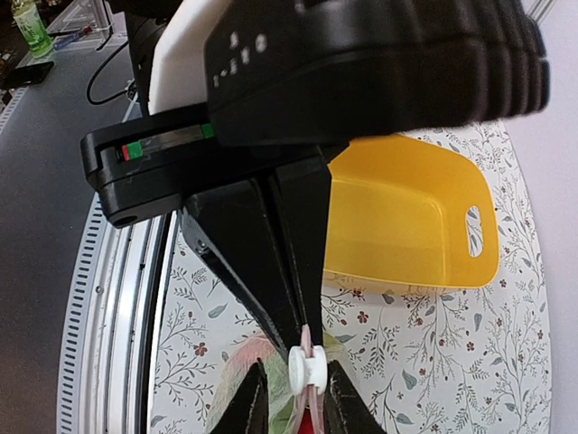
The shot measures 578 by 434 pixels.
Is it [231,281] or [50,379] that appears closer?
[231,281]

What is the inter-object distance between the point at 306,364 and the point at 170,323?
0.35m

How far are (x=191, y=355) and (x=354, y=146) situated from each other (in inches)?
14.60

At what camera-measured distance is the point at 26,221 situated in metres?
0.39

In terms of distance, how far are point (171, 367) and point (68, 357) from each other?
161mm

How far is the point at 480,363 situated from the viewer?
39.8 cm

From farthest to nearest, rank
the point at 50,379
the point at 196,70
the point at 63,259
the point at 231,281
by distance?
the point at 63,259, the point at 50,379, the point at 231,281, the point at 196,70

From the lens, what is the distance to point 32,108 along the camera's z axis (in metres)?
0.49

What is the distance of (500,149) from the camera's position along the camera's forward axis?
60.7cm

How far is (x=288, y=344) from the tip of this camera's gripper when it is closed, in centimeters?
1.0

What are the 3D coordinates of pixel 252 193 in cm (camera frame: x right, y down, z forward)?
(-1.1, -0.6, 8.8)

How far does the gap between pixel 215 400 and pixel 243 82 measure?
15.96 inches

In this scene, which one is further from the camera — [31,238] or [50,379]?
[31,238]

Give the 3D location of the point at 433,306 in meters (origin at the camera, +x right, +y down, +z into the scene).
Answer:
(0.223, 0.143, 0.430)

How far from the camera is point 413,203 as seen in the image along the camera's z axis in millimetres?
497

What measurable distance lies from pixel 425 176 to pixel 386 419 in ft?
1.25

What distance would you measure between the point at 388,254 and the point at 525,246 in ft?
1.10

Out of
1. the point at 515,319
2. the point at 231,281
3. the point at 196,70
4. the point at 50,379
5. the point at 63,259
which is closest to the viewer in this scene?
the point at 196,70

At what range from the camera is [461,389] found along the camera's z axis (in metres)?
0.38

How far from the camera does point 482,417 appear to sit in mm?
358

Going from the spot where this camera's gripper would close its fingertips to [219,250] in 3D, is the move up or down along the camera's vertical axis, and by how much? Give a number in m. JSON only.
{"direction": "up", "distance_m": 0.042}

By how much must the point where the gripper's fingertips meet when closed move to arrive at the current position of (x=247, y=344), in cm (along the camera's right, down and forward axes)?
(-5.8, 11.7, 28.2)

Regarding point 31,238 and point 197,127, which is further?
point 31,238

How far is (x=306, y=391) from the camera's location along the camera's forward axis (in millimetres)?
84

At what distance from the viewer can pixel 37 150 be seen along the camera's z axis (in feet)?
1.48

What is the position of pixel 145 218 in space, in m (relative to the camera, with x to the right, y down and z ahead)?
(-0.045, 0.001, 0.088)

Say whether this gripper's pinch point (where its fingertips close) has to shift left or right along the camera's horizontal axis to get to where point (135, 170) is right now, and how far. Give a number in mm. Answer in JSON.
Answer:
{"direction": "left", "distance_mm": 43}
